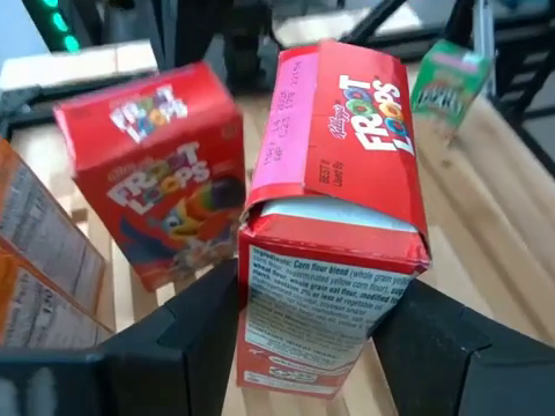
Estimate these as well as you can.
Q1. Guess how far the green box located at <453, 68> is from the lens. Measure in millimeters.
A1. Roughly 447 mm from the viewpoint.

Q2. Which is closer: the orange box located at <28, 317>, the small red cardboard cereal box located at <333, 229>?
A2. The small red cardboard cereal box is nearer.

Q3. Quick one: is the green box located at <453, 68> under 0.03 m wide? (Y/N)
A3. N

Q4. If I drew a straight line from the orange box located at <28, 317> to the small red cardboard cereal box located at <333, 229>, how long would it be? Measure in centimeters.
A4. The distance is about 12.8 cm.

